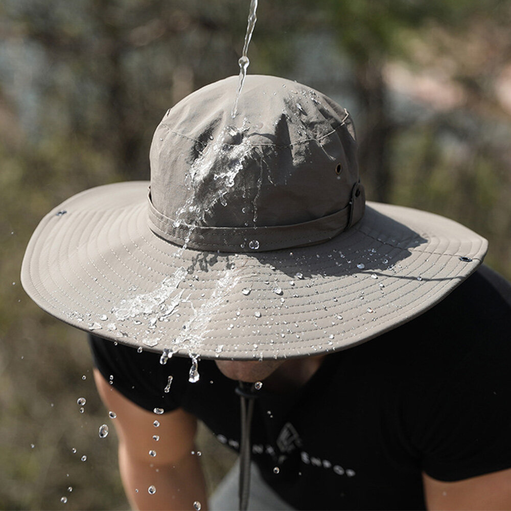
Please report the distance between the lens and the hat band at (258, 233). Tell me briefly. The hat band at (258, 233) sits 73.1 centimeters from the camera.
Please report the distance between the lens and the khaki fabric hat at (247, 236). Tell me briefly. The khaki fabric hat at (247, 236) sits 73.1 centimeters from the camera.
Please report the distance between the lens and the hat crown at (251, 158). Tell me briefly. The hat crown at (251, 158) sits 71.1 centimeters from the camera.
